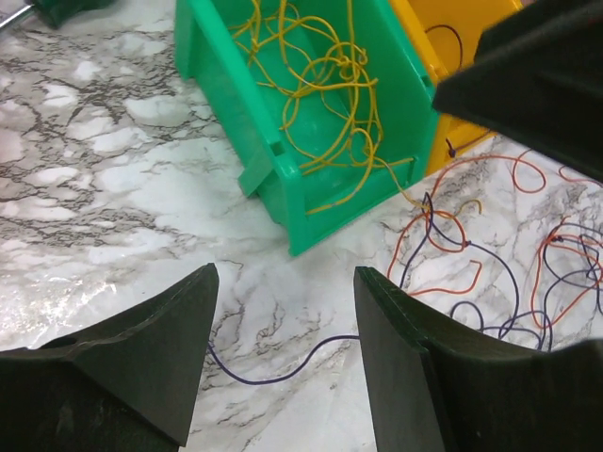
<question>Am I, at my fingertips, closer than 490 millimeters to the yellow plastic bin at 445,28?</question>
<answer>yes</answer>
